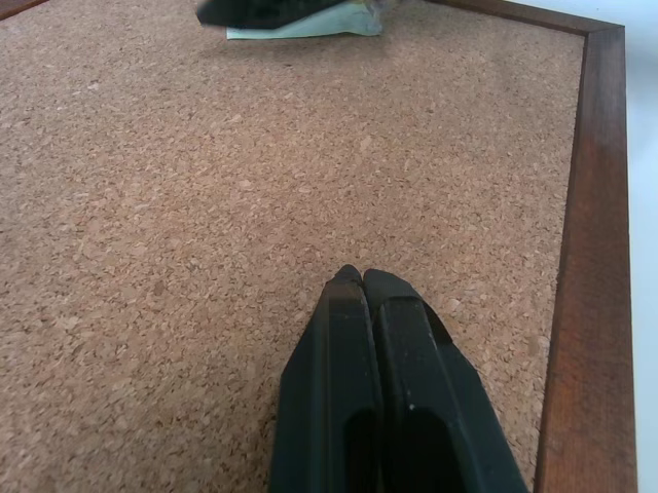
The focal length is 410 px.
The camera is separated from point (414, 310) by 7.8cm.
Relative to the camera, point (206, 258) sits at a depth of 11.0cm.
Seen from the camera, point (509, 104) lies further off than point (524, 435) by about 8.0cm.
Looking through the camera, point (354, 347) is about 6.9cm away.
